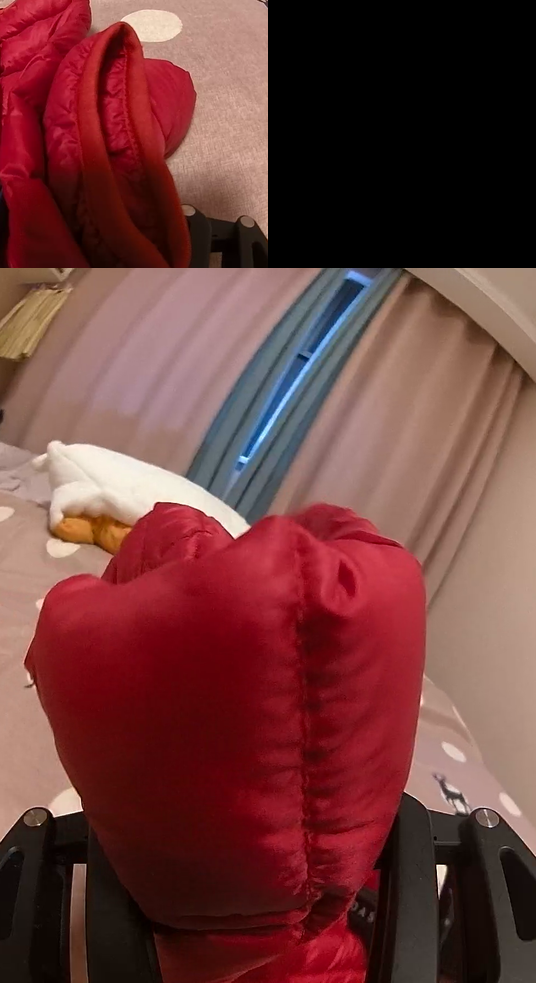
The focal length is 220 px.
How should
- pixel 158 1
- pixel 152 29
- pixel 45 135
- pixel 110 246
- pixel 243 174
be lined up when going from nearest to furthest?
pixel 110 246 → pixel 45 135 → pixel 243 174 → pixel 152 29 → pixel 158 1

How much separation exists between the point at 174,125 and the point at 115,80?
3.9cm

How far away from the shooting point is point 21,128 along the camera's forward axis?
90 millimetres

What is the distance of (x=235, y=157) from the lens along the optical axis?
0.124m

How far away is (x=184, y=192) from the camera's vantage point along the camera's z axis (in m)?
0.118

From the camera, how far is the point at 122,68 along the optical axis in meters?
0.101

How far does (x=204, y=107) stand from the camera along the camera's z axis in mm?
146

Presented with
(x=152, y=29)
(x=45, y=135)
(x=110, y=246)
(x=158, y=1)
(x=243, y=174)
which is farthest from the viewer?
(x=158, y=1)

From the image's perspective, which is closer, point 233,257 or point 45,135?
point 233,257

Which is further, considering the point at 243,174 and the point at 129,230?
the point at 243,174

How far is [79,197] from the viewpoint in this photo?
0.077 m

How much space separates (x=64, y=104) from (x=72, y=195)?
3.9 cm

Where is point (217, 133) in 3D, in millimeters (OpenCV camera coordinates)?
(55, 0, 135)

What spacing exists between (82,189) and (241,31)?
21.3 cm

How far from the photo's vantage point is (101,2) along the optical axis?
0.247 meters

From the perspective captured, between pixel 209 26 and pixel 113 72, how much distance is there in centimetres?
15.6

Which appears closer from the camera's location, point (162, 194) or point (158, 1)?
point (162, 194)

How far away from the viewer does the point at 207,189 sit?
11.7 centimetres

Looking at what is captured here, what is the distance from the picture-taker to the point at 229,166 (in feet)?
0.401

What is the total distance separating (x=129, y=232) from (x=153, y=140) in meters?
0.038

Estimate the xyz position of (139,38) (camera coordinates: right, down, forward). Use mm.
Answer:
(9, -89, 194)

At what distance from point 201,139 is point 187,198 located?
0.038 metres

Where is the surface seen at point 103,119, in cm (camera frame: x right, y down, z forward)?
(-1.3, -0.6, 8.9)
